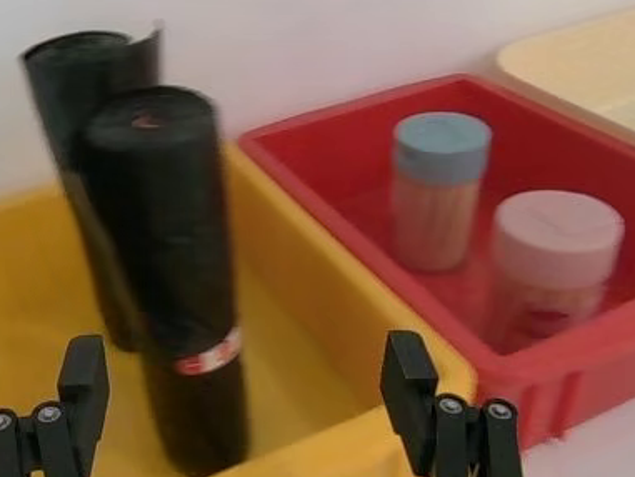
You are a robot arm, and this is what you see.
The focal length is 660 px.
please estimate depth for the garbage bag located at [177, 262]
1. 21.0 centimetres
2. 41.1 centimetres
1.
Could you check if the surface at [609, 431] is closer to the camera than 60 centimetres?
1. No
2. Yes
2.
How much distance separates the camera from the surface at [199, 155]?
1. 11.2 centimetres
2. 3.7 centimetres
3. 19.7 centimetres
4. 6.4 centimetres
3.
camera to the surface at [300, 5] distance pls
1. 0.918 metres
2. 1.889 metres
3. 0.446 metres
3.
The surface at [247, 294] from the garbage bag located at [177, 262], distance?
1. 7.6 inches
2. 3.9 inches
1.
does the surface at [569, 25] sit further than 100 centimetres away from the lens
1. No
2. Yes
1.
